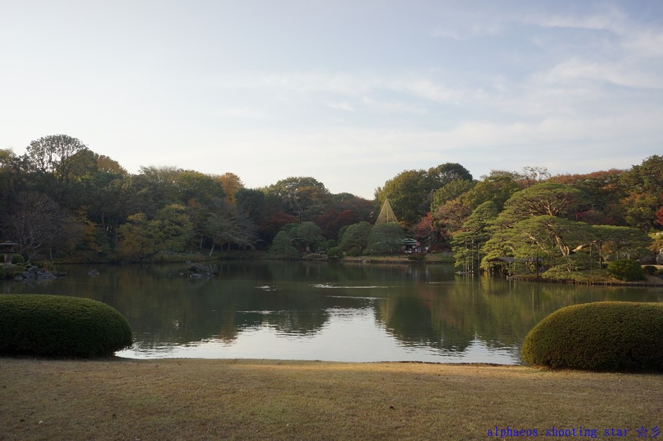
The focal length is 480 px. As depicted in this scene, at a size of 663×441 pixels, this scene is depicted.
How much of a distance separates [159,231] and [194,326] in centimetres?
2915

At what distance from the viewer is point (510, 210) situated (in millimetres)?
29234

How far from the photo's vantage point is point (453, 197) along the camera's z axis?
48.5m

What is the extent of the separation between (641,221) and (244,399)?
3614cm

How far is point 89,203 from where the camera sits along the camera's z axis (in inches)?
1587

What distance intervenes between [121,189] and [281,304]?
101ft

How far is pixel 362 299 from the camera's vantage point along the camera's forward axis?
64.5 ft

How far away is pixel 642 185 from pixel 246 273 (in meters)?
30.2

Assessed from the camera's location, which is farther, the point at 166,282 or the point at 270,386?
the point at 166,282

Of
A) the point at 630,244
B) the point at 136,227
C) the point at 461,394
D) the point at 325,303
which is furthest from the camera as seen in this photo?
the point at 136,227

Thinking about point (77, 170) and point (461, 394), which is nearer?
point (461, 394)

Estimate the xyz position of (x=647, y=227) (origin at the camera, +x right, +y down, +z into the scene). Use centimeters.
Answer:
(2174, 51, 3309)

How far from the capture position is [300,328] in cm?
1352

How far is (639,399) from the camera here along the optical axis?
5.02 meters

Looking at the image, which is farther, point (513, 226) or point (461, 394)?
point (513, 226)

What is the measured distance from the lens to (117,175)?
156 feet

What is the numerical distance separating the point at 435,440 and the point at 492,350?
289 inches

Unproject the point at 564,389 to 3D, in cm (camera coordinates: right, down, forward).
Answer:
(264, 192, 545)

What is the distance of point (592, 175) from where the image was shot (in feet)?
152

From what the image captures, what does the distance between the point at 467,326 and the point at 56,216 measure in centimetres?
3057

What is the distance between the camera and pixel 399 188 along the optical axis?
56.1 m

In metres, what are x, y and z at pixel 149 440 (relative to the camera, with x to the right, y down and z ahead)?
(-1.46, 1.76, 3.84)

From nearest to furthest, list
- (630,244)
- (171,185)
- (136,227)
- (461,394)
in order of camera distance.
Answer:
(461,394), (630,244), (136,227), (171,185)
